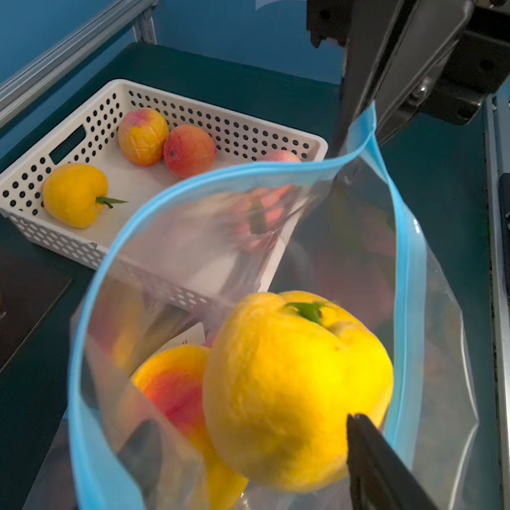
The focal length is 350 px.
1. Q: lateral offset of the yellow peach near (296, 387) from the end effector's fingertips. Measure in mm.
12 to the right
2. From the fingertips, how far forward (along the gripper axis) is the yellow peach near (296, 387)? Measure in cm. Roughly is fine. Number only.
1
